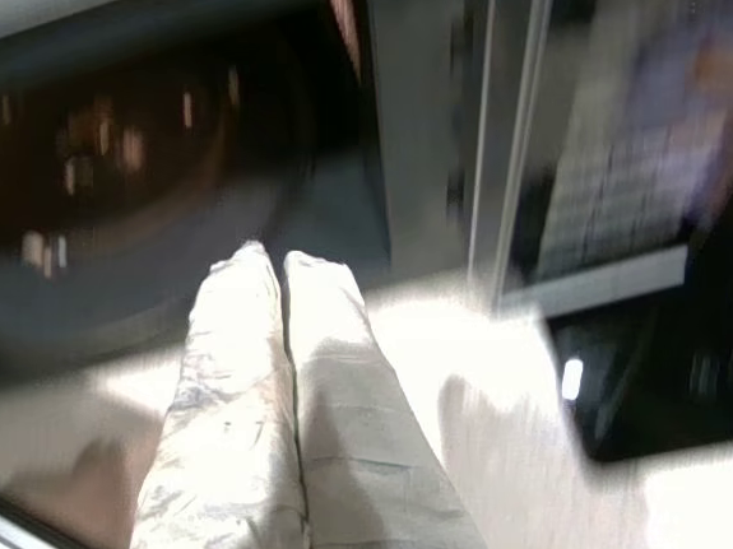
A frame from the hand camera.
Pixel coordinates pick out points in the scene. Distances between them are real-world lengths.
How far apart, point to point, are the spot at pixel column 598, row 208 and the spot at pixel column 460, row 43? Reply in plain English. The 3D distance between the spot at pixel column 598, row 208 and the spot at pixel column 460, row 43 comes to 119 millimetres.
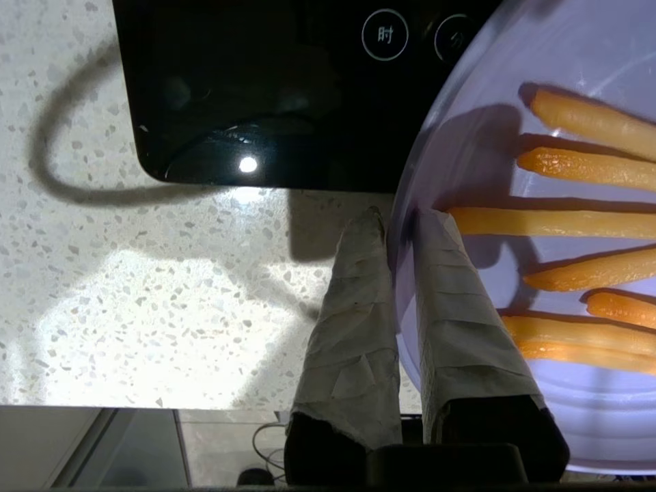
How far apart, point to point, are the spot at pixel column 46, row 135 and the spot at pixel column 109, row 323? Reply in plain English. The 3D distance between the spot at pixel column 46, row 135 and the spot at pixel column 109, row 323 comes to 69 millimetres.
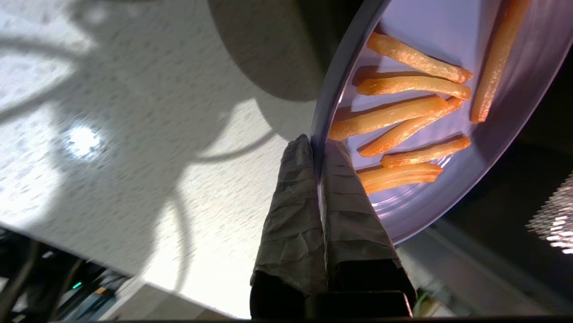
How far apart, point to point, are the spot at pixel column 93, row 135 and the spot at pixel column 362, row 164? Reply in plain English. The 3D distance between the spot at pixel column 93, row 135 and the spot at pixel column 362, row 164 comes to 159 millimetres.
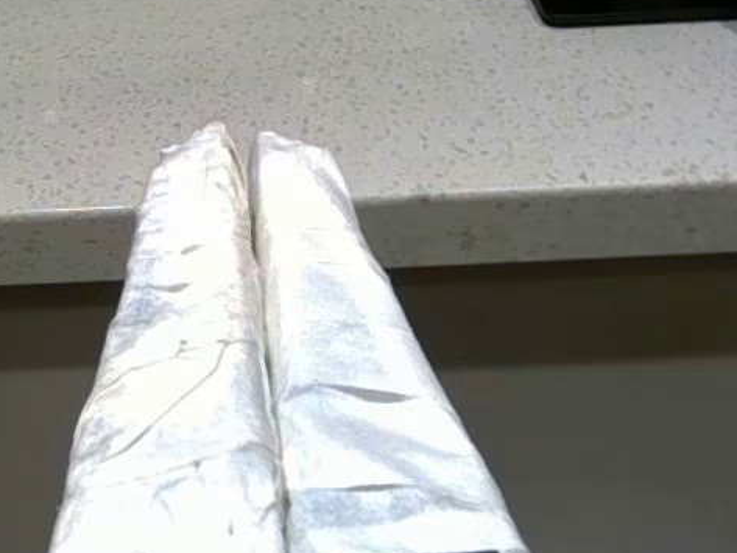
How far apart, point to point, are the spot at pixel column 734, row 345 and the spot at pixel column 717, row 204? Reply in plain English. The 3D distance between the spot at pixel column 734, row 345 and the spot at pixel column 717, row 204 comes to 91 millimetres.
